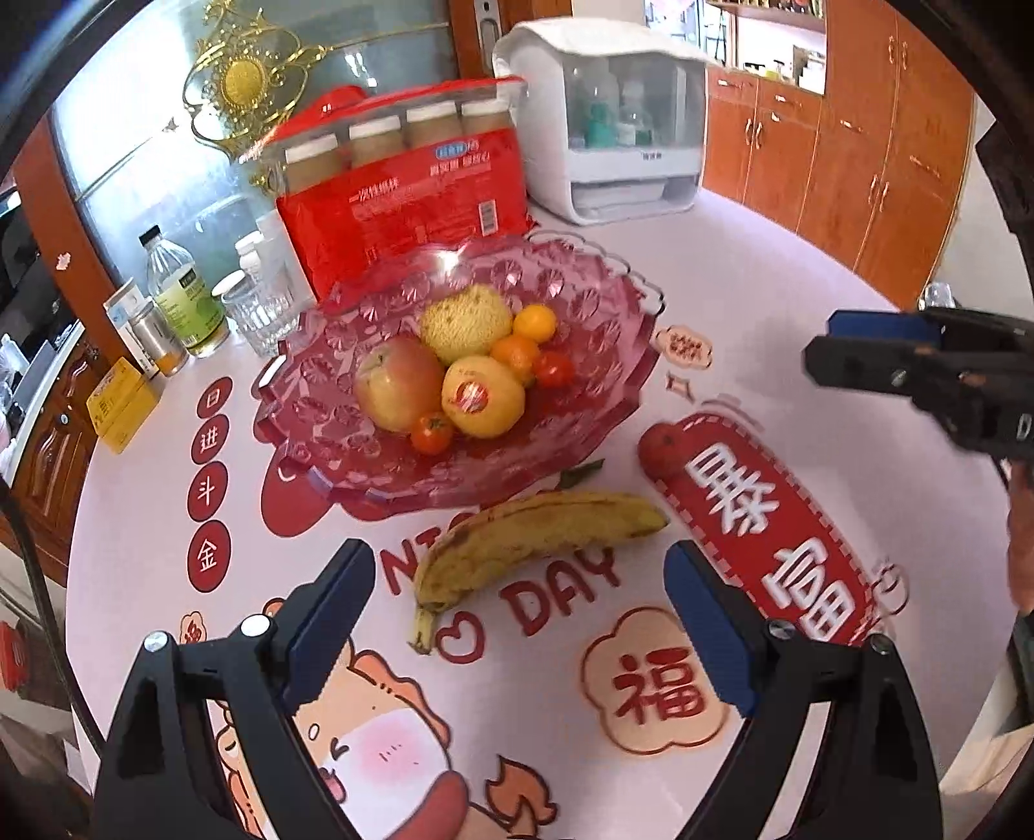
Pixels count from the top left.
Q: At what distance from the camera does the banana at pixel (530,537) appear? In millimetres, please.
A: 202 mm
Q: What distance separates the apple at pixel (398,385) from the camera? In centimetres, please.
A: 24.6 cm
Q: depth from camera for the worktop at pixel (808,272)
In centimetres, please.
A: 40.1 cm
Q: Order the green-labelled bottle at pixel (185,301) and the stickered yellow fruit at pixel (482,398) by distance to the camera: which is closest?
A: the stickered yellow fruit
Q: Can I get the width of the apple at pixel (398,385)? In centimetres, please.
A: 6.1 cm
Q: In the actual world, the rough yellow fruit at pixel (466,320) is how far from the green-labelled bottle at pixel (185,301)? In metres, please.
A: 0.391 m
